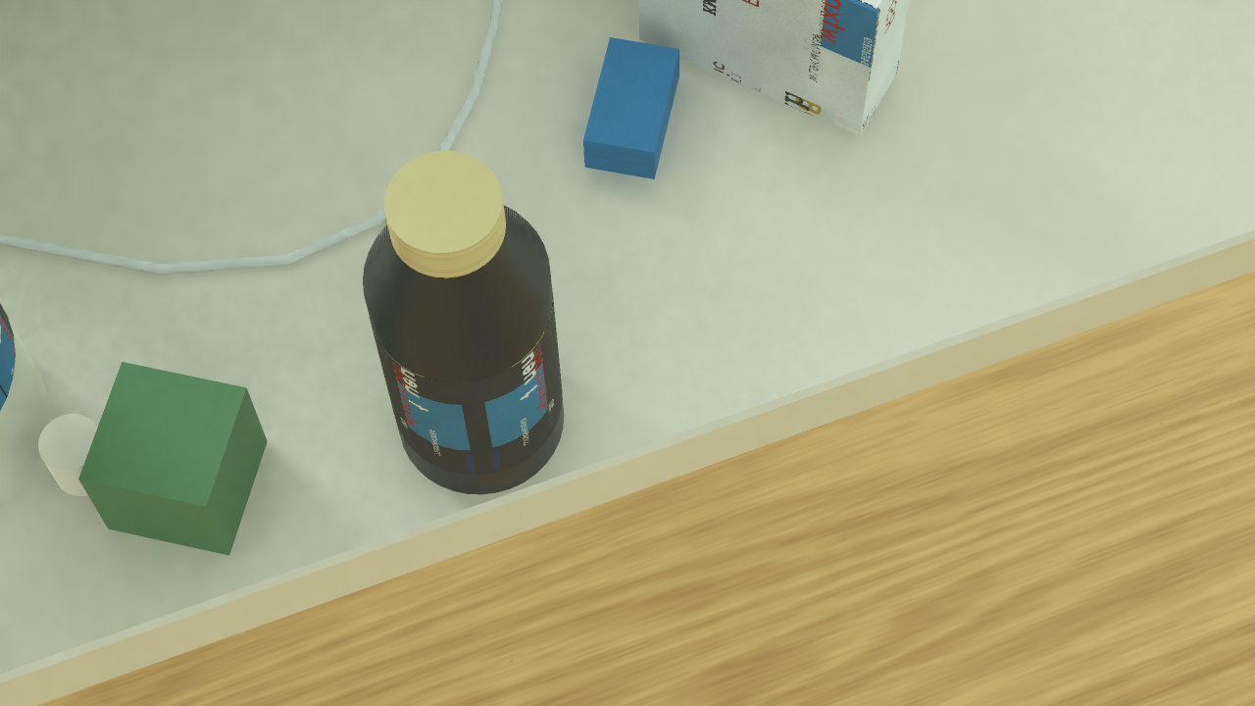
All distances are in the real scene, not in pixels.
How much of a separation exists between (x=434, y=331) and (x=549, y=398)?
0.068 meters

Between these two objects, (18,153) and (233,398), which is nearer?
(233,398)

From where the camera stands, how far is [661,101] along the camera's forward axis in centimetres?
71.7

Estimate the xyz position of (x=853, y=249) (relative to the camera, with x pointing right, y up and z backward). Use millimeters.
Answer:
(71, 33, -711)

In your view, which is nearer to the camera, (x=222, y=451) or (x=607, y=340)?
(x=222, y=451)

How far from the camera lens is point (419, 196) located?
57.0 centimetres

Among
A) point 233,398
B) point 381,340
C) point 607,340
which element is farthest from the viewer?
point 607,340

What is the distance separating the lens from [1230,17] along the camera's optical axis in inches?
29.46

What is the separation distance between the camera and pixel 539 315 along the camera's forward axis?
60.1 centimetres

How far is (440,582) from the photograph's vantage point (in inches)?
57.14

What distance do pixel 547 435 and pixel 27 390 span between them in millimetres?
154

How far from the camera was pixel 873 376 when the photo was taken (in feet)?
2.282

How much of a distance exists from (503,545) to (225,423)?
82.4 centimetres

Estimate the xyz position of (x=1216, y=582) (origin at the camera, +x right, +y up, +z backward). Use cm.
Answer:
(37.7, -14.7, -144.4)

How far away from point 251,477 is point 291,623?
2.573ft

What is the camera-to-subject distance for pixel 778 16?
69.4 centimetres

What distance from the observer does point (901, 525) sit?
4.804 feet
